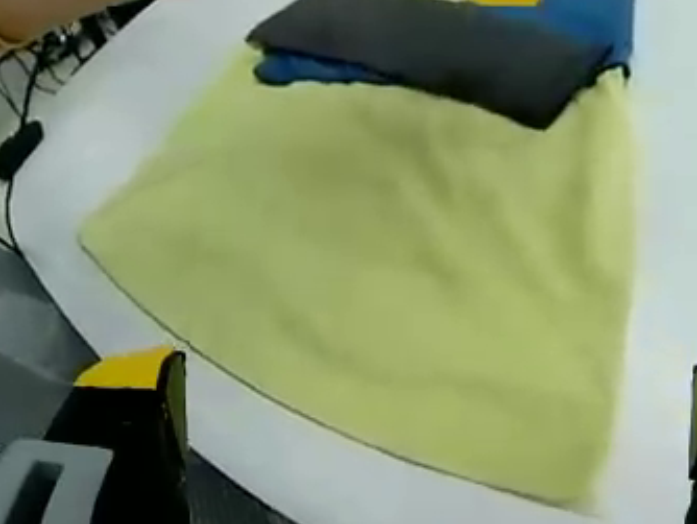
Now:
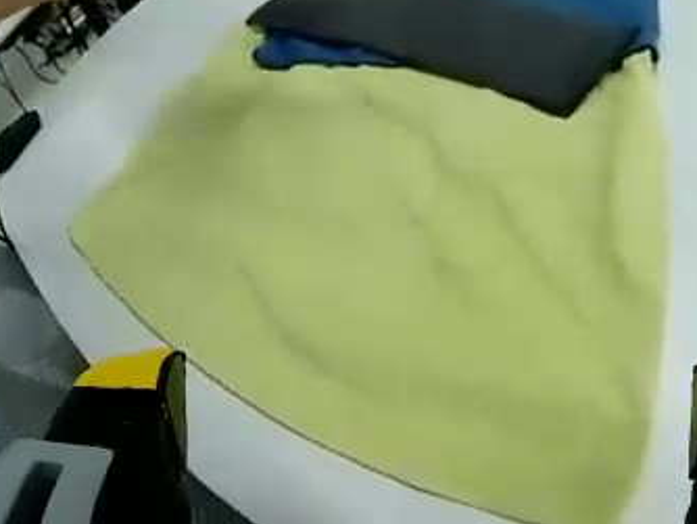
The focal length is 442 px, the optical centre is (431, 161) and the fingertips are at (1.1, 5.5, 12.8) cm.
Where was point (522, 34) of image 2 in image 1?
[505, 53]
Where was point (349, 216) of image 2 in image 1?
[346, 221]
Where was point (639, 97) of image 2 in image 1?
[611, 112]
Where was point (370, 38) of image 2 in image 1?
[363, 56]
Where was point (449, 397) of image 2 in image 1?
[437, 381]
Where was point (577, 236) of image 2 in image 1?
[552, 242]
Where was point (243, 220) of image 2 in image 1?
[248, 226]
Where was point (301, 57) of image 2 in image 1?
[299, 74]
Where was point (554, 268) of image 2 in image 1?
[531, 268]
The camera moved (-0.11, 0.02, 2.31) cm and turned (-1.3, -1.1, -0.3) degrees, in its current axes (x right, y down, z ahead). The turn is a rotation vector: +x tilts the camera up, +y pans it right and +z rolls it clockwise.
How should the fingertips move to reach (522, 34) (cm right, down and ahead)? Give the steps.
Match in image 1: (505, 53)
Lens distortion: small
With the camera's turn undone = (505, 53) rotated by (1.3, 1.1, 0.3) degrees = (515, 42)
Disparity in y = 42 - 34 = 8 px, too small to triangulate
Depth: about 27.2 cm
Right of the camera: about 5.9 cm
Down from the camera: about -8.2 cm
From the fingertips = (right, down, depth) - fingertips = (5.9, -8.2, 27.2) - (1.1, 5.5, 12.8) = (4.8, -13.7, 14.4) cm
If I closed now, would that point be between the fingertips? no
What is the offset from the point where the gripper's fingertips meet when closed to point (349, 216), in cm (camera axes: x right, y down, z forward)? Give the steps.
Match in image 1: (346, 221)
Lens distortion: small
With the camera's turn undone = (346, 221) rotated by (1.3, 1.1, 0.3) degrees = (355, 210)
Disparity in x = 355 - 349 = 6 px, too small to triangulate
Depth: about 20.9 cm
Right of the camera = (x - centre x) * depth / focal length = (349 - 431) * 20.9 / 442 = -3.9 cm
Down from the camera = (y - centre y) * depth / focal length = (216 - 161) * 20.9 / 442 = 2.6 cm
From the fingertips = (right, down, depth) - fingertips = (-3.9, 2.6, 20.9) - (1.1, 5.5, 12.8) = (-5.0, -2.9, 8.1) cm
If I closed now, would that point be between the fingertips? no
